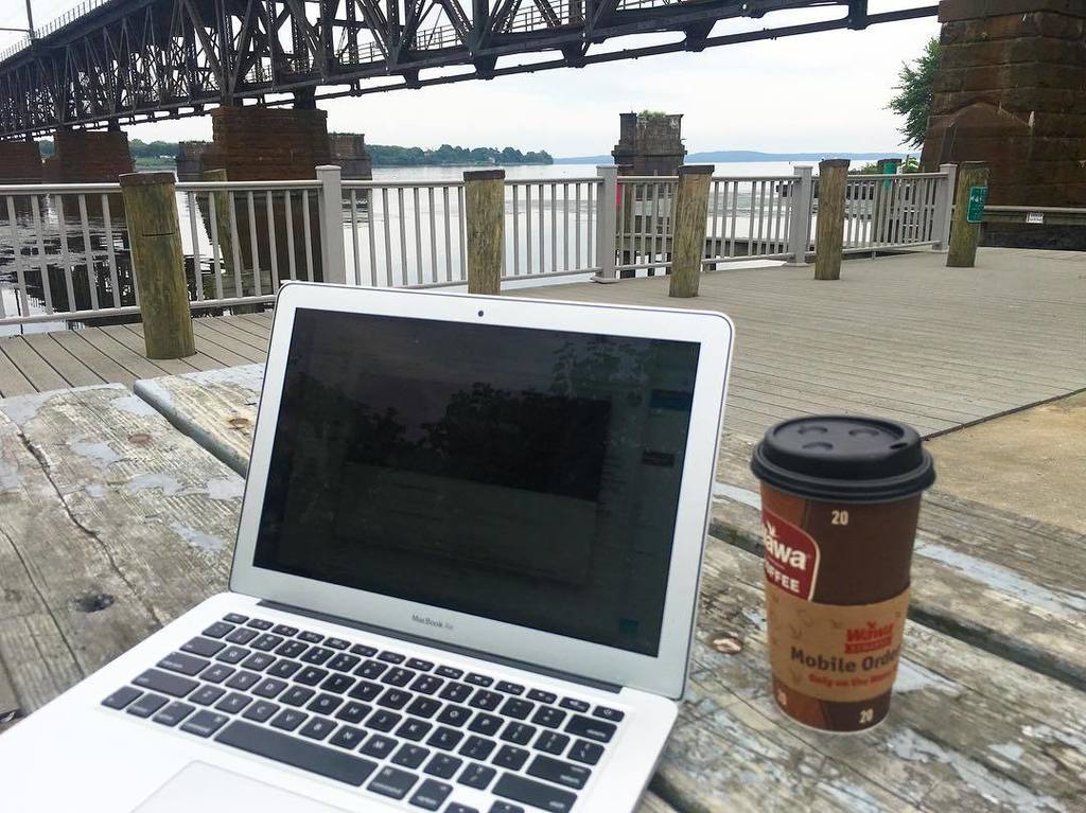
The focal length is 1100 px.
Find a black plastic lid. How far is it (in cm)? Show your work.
Position in the image: (844, 458)
Opposite edges: (755, 454), (933, 464)
Span in the image = √((933 − 755)² + (464 − 454)²) = 178 px
Physical span ≈ 9.0 cm
Depth = focal length × physical span ÷ span in the image = 1100 × 9.0 ÷ 178 = 55.6 cm
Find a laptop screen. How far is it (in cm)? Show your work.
Position in the image: (483, 469)
Opposite edges: (277, 437), (678, 501)
Span in the image = √((678 − 277)² + (501 − 437)²) = 406 px
Physical span ≈ 24.8 cm
Depth = focal length × physical span ÷ span in the image = 1100 × 24.8 ÷ 406 = 67.2 cm
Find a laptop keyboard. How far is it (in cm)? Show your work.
Position in the image: (375, 718)
Opposite edges: (116, 691), (597, 761)
Span in the image = √((597 − 116)² + (761 − 691)²) = 486 px
Physical span ≈ 26.3 cm
Depth = focal length × physical span ÷ span in the image = 1100 × 26.3 ÷ 486 = 59.5 cm
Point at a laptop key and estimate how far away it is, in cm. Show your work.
Position in the image: (298, 753)
Opposite edges: (223, 730), (371, 773)
Span in the image = √((371 − 223)² + (773 − 730)²) = 154 px
Physical span ≈ 8.0 cm
Depth = focal length × physical span ÷ span in the image = 1100 × 8.0 ÷ 154 = 57.1 cm
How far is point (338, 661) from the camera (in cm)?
64.2
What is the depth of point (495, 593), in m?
0.654
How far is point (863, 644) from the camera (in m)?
0.570
